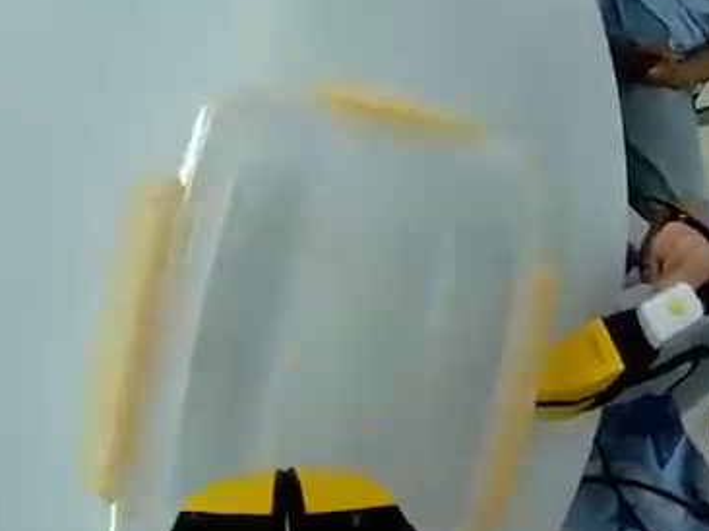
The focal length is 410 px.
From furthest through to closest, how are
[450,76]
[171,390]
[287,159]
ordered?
[450,76] → [287,159] → [171,390]

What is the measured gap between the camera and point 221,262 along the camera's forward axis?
191 mm

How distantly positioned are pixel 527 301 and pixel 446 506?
12.3 centimetres

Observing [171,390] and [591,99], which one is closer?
[171,390]

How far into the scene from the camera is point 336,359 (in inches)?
7.69

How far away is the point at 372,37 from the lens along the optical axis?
22.5 cm

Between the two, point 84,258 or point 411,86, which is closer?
point 84,258

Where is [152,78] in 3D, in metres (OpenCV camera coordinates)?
(-0.113, -0.111, 0.199)

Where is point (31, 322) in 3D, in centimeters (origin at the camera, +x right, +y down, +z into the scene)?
(-17.4, 3.1, 17.1)

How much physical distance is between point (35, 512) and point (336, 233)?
0.806 ft

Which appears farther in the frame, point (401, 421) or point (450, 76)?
point (450, 76)

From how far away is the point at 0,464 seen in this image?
0.506 ft

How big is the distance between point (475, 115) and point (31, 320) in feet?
0.927

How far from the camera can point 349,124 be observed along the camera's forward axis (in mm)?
211

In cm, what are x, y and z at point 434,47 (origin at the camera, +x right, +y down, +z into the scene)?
(5.6, -13.7, 23.2)

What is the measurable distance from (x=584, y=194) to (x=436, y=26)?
14.4 centimetres

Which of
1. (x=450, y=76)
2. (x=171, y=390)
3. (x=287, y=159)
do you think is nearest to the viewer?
(x=171, y=390)

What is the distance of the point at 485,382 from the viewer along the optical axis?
0.209 m

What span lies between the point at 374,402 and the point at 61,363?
168 millimetres

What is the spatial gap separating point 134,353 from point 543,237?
235 millimetres

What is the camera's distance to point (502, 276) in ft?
0.714

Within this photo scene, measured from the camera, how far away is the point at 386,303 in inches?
7.97

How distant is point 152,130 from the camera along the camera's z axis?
0.640 ft
